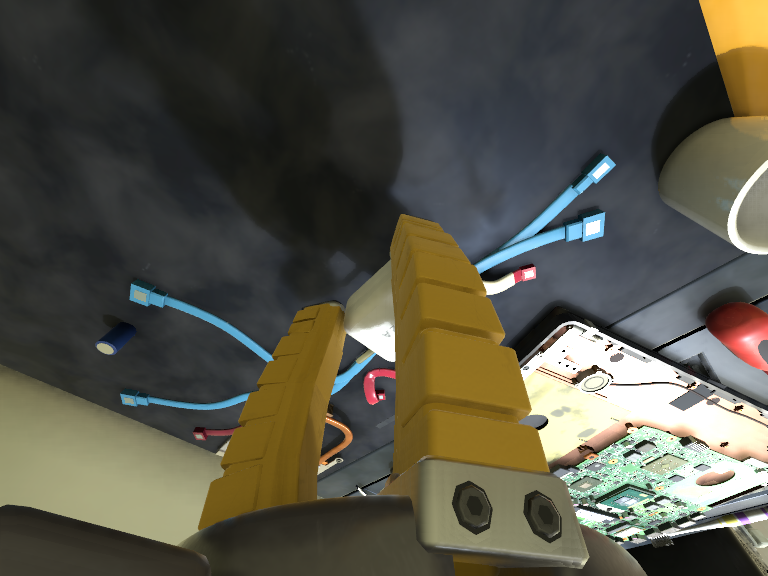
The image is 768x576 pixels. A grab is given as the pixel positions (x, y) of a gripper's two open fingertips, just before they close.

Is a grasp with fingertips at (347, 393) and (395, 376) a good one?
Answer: Yes

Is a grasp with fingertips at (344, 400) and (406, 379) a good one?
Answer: Yes

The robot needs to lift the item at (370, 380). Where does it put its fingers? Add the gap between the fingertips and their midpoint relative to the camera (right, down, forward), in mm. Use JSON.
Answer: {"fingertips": [[354, 392], [391, 381]], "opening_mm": 34, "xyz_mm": [-10, 81, 245]}

